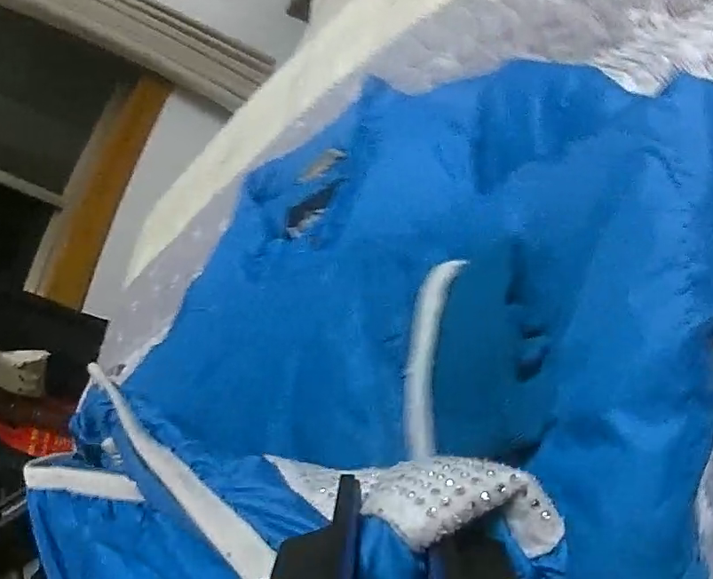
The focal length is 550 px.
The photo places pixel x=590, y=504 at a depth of 11.3cm.
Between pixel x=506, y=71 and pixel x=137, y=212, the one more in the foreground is pixel x=506, y=71.
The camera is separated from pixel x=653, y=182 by 11.9cm.
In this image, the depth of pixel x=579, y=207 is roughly 14.4cm.
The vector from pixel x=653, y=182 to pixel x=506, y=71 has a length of 12.1cm.
